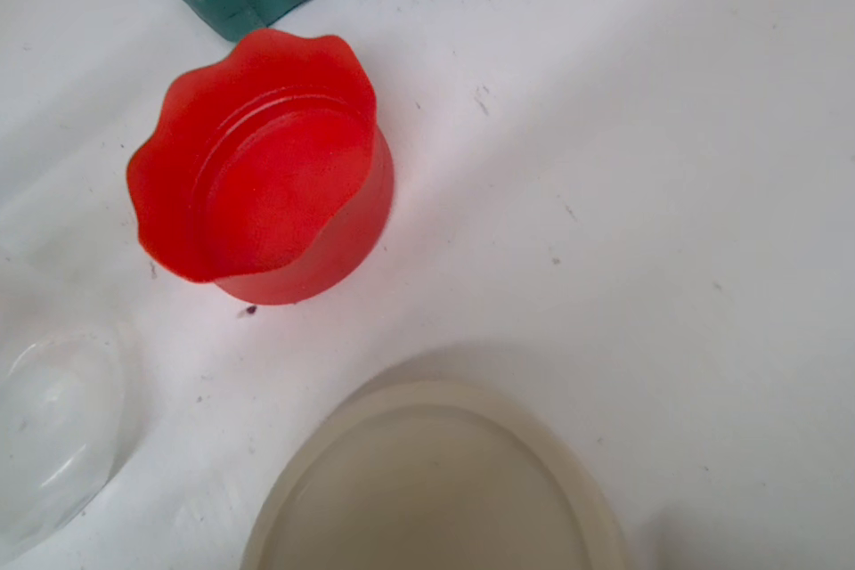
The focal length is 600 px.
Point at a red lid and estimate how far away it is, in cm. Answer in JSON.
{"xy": [258, 176], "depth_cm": 18.6}
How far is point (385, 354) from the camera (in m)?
0.160
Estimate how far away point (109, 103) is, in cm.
23.5
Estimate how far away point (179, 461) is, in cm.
16.6
